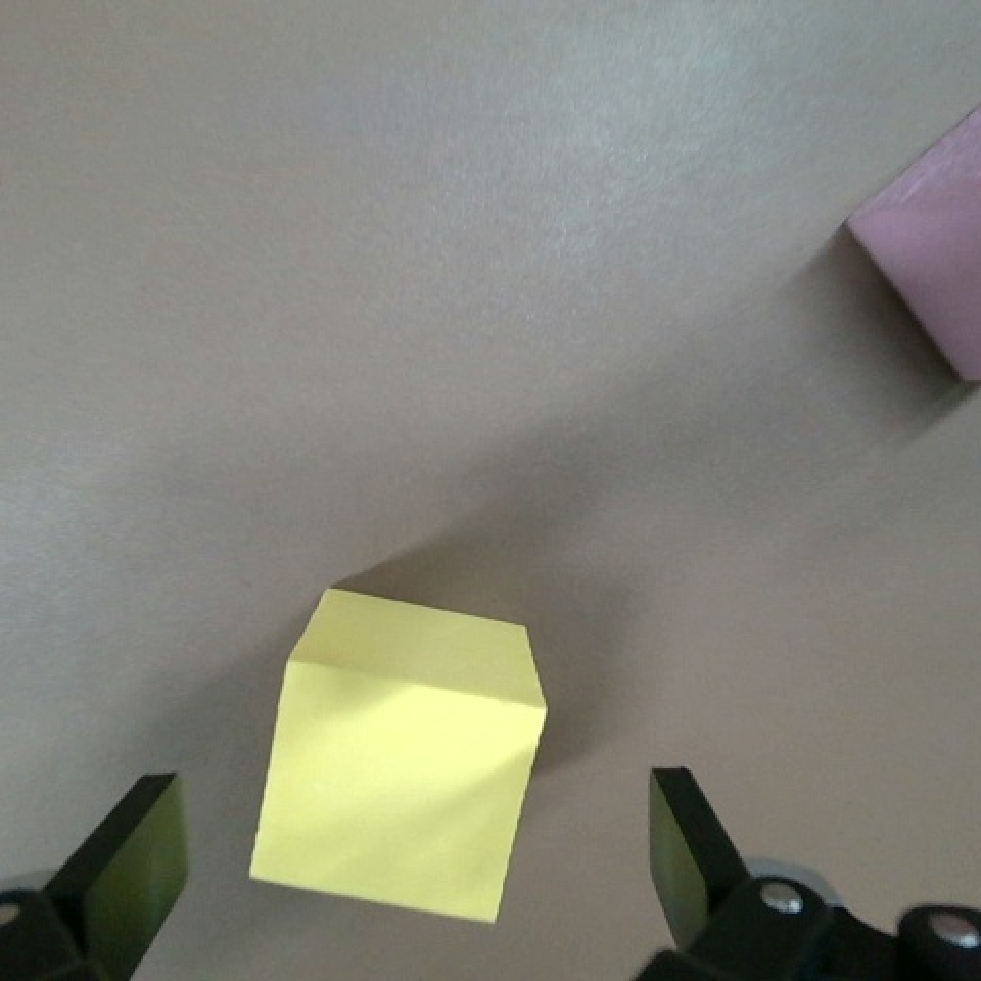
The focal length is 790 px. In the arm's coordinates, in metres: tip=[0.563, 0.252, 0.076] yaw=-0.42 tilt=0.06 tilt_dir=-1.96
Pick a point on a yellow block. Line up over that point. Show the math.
Yellow block: pixel (411, 710)
Going straight down, the gripper lands at: (423, 754)
Error right in the picture ≈ -0.002 m
Error up in the picture ≈ 0.010 m
Picture right, in the arm's axes = (cos(yaw), sin(yaw)) = (cos(-0.42), sin(-0.42)) = (0.913, -0.408)
Picture up, in the arm's axes = (-sin(yaw), cos(yaw)) = (0.408, 0.913)
Move = error right · picture right + error up · picture up = -0.002 · (0.913, -0.408) + 0.010 · (0.408, 0.913) = (0.002, 0.010) m
Target = tip + move = (0.563, 0.252) + (0.002, 0.010) = (0.565, 0.262) m
Distance to move = √(0.002² + 0.010²) = 0.010 m
Lined up before the move (within 0.02 m)? 0.010 < 0.02, so yes
